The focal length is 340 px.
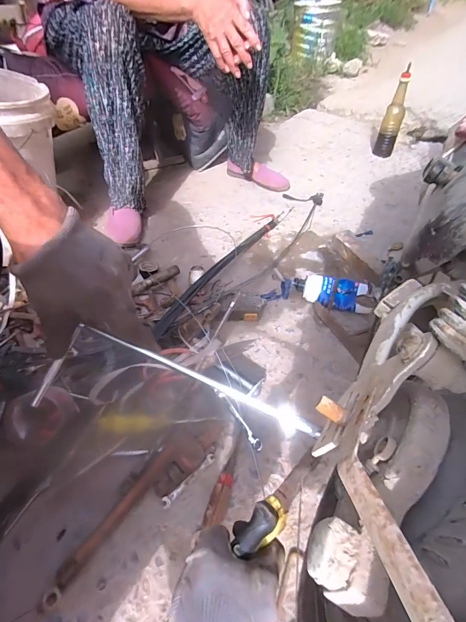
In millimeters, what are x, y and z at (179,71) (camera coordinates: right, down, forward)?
(-160, -715, 1024)

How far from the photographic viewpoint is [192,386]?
2.055 feet

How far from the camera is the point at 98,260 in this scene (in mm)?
321

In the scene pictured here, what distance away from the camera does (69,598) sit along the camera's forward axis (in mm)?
434

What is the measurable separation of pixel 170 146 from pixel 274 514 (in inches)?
52.74

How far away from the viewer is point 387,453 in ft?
0.752

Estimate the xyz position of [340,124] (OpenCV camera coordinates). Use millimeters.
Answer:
(546, -948, 1742)

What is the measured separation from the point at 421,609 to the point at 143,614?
426 millimetres

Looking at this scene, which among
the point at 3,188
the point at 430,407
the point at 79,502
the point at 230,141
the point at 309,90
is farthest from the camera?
the point at 309,90

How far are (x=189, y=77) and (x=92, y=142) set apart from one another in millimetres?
527

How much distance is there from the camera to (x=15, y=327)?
28.50 inches

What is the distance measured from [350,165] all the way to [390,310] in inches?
49.75

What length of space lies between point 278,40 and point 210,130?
4.720 feet

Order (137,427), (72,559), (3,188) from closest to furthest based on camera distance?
(3,188) < (72,559) < (137,427)

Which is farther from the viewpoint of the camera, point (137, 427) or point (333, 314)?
point (333, 314)

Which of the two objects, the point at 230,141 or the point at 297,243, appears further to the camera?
the point at 230,141

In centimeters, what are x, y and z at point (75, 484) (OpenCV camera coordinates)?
(-23.7, 26.2, 51.7)

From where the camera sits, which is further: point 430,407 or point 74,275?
point 74,275

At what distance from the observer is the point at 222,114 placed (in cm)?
112.6

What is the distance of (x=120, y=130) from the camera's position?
2.686 ft

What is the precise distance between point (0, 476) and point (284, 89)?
234.6 cm

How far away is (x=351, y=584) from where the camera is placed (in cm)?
18.7

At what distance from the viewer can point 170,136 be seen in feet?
4.278
